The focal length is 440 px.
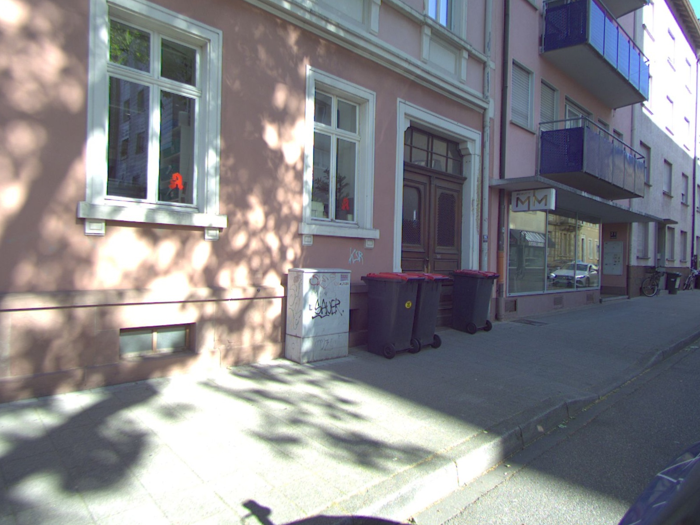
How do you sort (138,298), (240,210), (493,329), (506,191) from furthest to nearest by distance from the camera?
1. (506,191)
2. (493,329)
3. (240,210)
4. (138,298)

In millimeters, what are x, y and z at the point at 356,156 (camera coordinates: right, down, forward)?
(88, -1524, 6613)

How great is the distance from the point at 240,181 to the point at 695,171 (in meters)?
26.8

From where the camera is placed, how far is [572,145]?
10.1m

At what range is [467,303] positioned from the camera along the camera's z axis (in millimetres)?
7878

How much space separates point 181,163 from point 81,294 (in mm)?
2036

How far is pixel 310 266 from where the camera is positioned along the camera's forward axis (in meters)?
5.71

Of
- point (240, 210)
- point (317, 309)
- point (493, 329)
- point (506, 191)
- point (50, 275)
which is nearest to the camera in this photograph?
point (50, 275)

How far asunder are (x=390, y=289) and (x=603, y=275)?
10906mm

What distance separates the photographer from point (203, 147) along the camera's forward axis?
15.7 feet

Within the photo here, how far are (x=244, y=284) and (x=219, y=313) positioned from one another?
0.45m

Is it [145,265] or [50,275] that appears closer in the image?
[50,275]

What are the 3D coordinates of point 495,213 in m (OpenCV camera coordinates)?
(2.96, -0.96, 9.24)

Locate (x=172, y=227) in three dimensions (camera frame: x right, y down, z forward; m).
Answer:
(-1.83, -0.34, 4.42)

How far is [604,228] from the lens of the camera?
1394cm

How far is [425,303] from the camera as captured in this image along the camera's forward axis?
20.2ft

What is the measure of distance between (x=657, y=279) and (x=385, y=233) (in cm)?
1646

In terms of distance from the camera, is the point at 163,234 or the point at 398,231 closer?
the point at 163,234

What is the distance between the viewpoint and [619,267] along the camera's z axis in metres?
16.2

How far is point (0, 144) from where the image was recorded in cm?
339

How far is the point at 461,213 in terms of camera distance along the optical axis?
28.5 ft

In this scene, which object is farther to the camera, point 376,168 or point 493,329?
point 493,329

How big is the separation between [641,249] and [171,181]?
17121 mm
